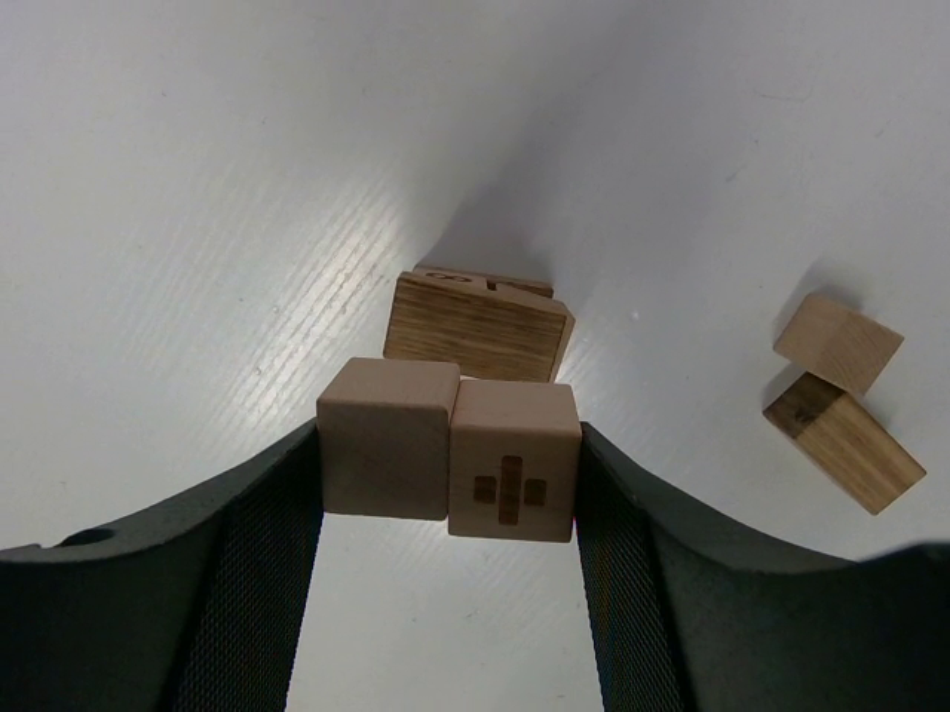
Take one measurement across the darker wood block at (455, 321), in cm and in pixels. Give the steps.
True size ≈ 6.3 cm
Edges: (390, 312), (569, 339)
Size in the image = sqrt((569 - 390)^2 + (339 - 312)^2) = 181 px
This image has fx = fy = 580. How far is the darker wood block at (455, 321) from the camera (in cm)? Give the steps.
Distance from the camera = focal length * true size / size in the image = 580 * 6.3 / 181 = 20.2 cm
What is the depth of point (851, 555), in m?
0.302
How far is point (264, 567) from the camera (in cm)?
10.1
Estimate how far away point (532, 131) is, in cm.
23.7
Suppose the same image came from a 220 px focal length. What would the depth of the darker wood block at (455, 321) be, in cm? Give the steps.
Distance from the camera = focal length * true size / size in the image = 220 * 6.3 / 181 = 7.7 cm
